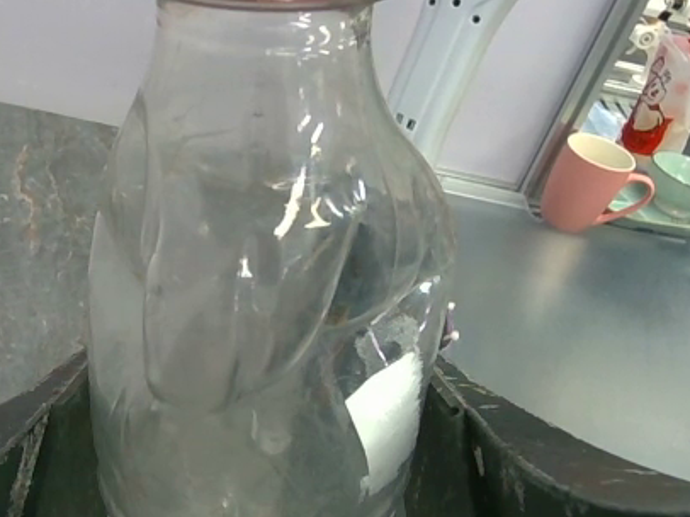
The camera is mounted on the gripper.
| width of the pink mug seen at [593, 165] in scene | 116 mm |
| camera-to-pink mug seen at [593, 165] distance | 773 mm |
